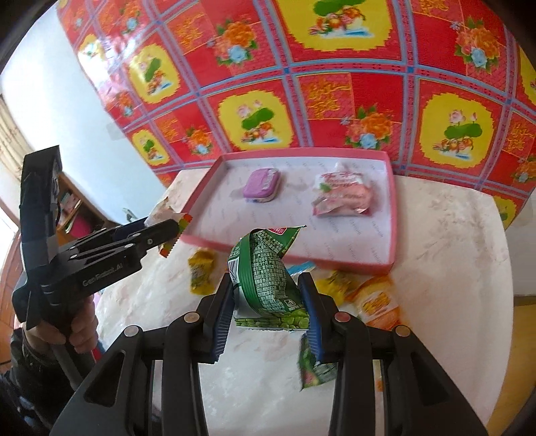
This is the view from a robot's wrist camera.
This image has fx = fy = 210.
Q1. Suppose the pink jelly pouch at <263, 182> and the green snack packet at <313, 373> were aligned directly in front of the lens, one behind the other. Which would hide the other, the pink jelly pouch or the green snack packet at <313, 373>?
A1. the green snack packet

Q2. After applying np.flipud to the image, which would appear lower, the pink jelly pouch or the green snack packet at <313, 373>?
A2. the pink jelly pouch

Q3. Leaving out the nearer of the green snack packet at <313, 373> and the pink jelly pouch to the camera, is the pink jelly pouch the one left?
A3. yes

